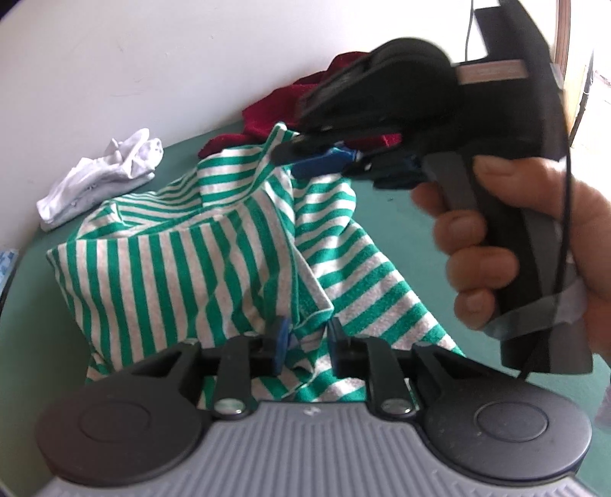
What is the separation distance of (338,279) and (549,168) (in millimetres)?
149

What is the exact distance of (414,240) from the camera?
0.22 metres

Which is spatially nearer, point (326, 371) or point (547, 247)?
point (547, 247)

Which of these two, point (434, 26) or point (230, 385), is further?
point (434, 26)

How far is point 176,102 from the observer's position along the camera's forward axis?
433mm

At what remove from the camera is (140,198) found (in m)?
0.27

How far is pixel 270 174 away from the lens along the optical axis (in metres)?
0.26

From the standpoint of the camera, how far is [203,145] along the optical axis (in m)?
0.44

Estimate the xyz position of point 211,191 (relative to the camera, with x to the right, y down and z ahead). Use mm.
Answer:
(-103, -63, 269)

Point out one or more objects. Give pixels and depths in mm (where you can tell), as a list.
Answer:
- crumpled white cotton garment (103, 176): 326 mm
- green-covered bench (23, 306)
- green-and-white striped knit garment (183, 260)

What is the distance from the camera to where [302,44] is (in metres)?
0.45

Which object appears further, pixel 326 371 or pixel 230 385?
pixel 326 371

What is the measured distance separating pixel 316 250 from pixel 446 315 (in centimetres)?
10.7

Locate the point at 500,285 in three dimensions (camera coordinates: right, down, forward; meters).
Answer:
(0.076, 0.013, 0.097)

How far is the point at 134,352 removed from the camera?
16.3 cm

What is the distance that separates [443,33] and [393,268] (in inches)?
28.06

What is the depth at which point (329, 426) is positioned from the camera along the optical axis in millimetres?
54

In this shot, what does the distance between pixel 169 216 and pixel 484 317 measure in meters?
0.27
